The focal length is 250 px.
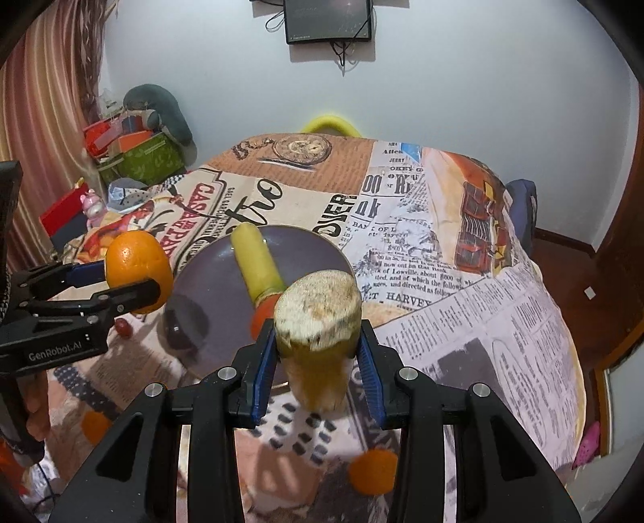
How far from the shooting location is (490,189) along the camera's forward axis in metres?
0.396

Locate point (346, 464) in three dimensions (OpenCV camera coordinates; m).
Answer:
(0.024, 0.149, 0.143)

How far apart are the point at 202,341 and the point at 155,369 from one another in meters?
0.060

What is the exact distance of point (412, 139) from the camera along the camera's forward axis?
108.1 cm

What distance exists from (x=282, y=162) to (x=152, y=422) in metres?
0.492

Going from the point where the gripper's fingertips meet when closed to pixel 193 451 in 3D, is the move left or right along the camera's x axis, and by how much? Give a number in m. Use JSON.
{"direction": "left", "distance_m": 0.031}

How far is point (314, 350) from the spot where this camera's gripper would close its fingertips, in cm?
3.2

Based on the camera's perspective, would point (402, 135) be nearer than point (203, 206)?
No

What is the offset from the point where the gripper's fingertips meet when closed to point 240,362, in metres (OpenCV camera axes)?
(-0.029, -0.001, -0.043)

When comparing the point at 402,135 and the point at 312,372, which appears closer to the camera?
the point at 312,372

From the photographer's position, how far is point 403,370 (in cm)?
7.7

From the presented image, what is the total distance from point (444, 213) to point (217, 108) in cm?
140.5

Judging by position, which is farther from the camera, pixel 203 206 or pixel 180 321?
pixel 203 206

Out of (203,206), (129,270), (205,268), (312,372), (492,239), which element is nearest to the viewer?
(312,372)

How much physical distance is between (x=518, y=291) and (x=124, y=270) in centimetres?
39.0

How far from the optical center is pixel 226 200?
1.341ft

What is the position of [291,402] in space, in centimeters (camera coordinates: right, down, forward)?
(-1.8, 10.8, 17.7)

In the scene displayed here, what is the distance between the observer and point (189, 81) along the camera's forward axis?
1.034 m

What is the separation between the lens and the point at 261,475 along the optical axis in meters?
0.133

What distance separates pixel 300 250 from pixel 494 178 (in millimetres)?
472

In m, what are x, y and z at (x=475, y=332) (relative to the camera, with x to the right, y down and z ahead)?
(0.160, 0.066, 0.203)

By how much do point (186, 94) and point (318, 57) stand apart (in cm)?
82.5

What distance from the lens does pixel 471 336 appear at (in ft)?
0.662

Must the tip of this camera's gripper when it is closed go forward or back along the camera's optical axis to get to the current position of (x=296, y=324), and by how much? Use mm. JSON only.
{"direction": "back", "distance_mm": 29}

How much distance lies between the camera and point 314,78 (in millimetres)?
972

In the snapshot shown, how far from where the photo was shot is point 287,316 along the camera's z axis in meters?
0.103

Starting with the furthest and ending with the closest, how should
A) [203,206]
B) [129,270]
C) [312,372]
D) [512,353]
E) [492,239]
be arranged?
[203,206] → [492,239] → [512,353] → [129,270] → [312,372]
